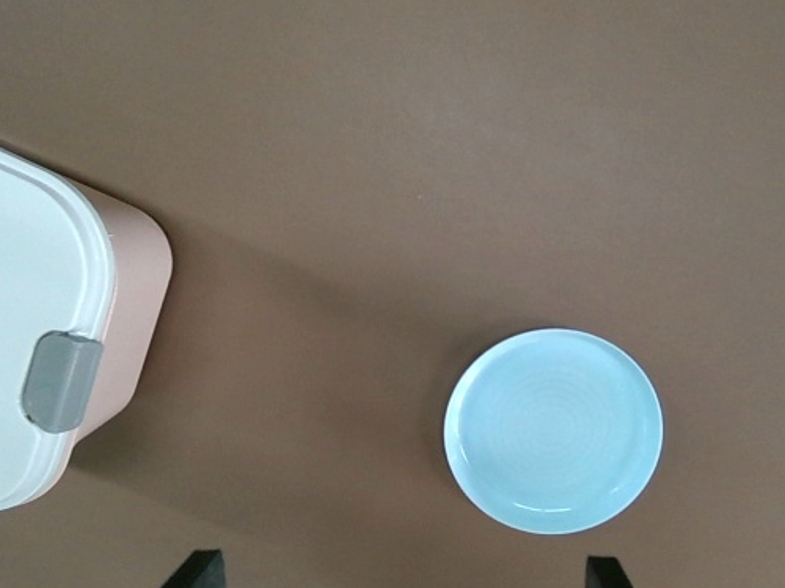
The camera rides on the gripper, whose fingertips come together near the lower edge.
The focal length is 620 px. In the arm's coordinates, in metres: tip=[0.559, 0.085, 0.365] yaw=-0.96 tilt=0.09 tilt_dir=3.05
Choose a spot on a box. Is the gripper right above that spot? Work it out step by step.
Box: at (2, 358)
Going straight down, the gripper lands at: (460, 336)
Error right in the picture ≈ -0.283 m
Error up in the picture ≈ 0.013 m, after correcting for the viewing angle (in raw pixels, the point is below the landing spot)
Picture right, in the arm's axes = (cos(yaw), sin(yaw)) = (cos(-0.96), sin(-0.96)) = (0.574, -0.819)
Picture up, in the arm's axes = (-sin(yaw), cos(yaw)) = (0.819, 0.574)
Move = error right × picture right + error up × picture up = -0.283 × (0.574, -0.819) + 0.013 × (0.819, 0.574) = (-0.152, 0.239) m
Target = tip + move = (0.559, 0.085) + (-0.152, 0.239) = (0.407, 0.324) m
Distance to move = √((-0.152)² + 0.239²) = 0.283 m
Lined up (within 0.02 m)? 0.283 ≥ 0.02, so no
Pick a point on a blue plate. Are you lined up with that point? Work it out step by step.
Blue plate: at (555, 430)
Going straight down, the gripper lands at: (460, 336)
Error right in the picture ≈ 0.083 m
Error up in the picture ≈ -0.084 m
Picture right, in the arm's axes = (cos(yaw), sin(yaw)) = (cos(-0.96), sin(-0.96)) = (0.574, -0.819)
Picture up, in the arm's axes = (-sin(yaw), cos(yaw)) = (0.819, 0.574)
Move = error right × picture right + error up × picture up = 0.083 × (0.574, -0.819) + (-0.084) × (0.819, 0.574) = (-0.021, -0.116) m
Target = tip + move = (0.559, 0.085) + (-0.021, -0.116) = (0.538, -0.031) m
Distance to move = √((-0.021)² + (-0.116)²) = 0.118 m
Lined up (within 0.02 m)? 0.118 ≥ 0.02, so no
